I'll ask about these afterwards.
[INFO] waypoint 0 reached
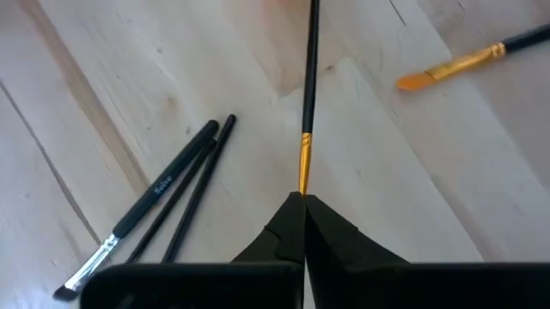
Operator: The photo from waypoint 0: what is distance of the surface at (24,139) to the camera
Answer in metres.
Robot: Around 0.162 m.
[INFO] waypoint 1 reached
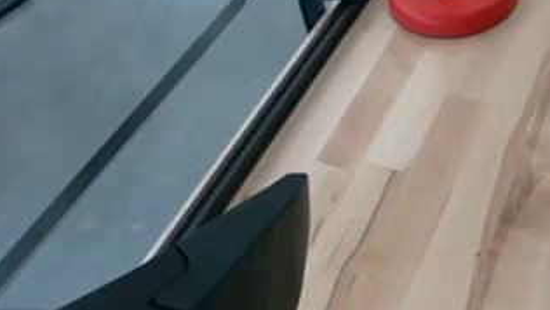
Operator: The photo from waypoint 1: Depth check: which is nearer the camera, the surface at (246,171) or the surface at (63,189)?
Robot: The surface at (246,171).
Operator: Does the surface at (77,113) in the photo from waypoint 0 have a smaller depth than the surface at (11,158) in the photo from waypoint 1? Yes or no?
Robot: Yes.
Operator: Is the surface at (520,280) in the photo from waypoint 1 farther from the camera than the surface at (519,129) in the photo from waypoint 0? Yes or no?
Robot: Yes.
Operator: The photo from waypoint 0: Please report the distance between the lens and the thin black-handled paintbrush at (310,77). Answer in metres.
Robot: Around 0.153 m.
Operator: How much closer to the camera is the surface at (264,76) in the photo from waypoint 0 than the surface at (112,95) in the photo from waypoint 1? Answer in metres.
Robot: 1.927 m.
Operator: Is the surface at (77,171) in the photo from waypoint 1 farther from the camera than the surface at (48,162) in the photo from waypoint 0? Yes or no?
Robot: Yes.
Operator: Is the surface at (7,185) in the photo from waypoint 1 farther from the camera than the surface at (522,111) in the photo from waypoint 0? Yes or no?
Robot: Yes.
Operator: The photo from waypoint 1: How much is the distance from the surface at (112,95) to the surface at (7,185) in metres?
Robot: Around 0.418 m.
